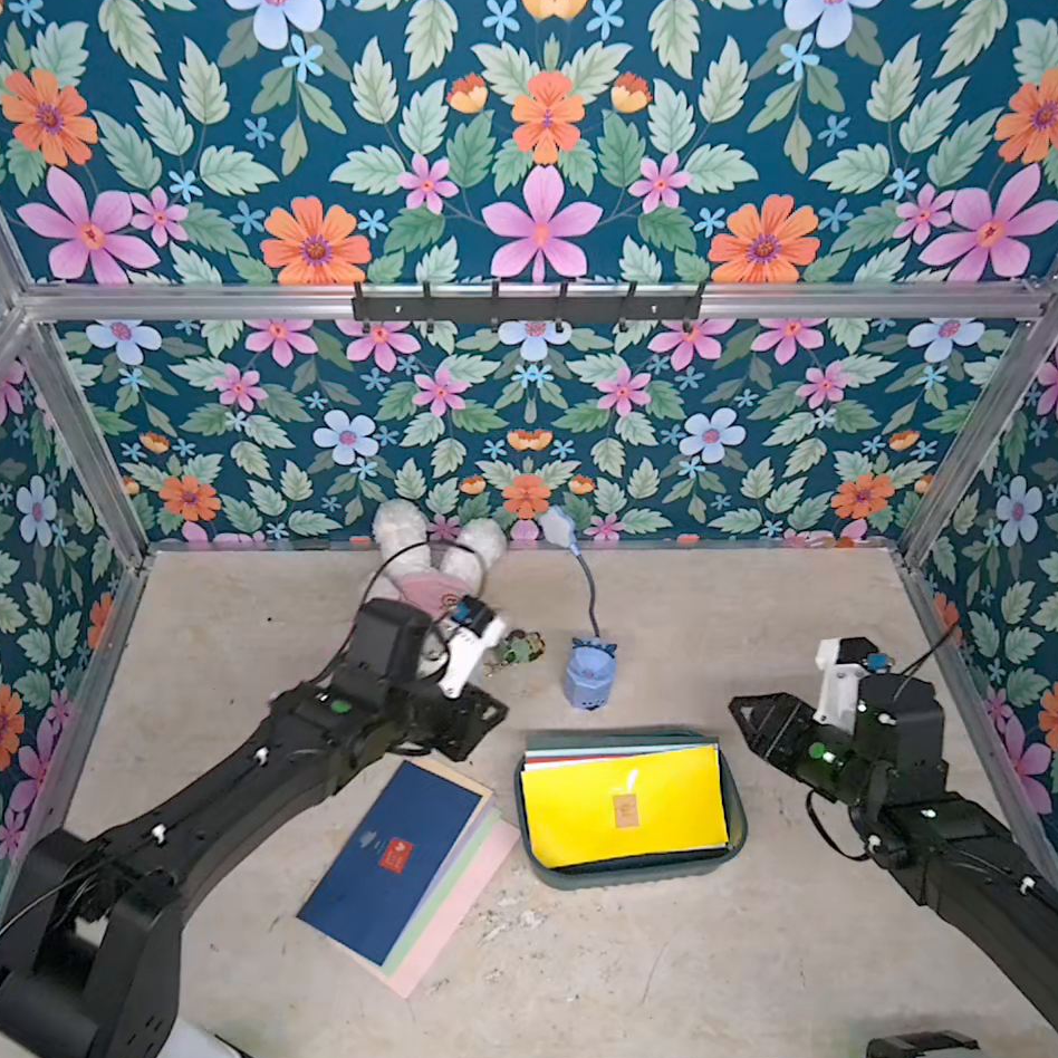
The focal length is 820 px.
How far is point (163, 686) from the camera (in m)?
1.072
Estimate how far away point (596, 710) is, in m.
1.038
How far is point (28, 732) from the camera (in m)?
1.005
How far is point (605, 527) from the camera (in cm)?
124.1
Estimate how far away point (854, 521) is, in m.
1.236
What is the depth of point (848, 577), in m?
1.207
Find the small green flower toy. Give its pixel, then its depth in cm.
(525, 648), 108.6 cm
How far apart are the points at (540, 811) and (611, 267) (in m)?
0.622
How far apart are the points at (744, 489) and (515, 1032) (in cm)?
79.3
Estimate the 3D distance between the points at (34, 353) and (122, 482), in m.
0.238
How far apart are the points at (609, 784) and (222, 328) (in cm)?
70.8
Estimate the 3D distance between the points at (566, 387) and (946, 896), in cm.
72.5
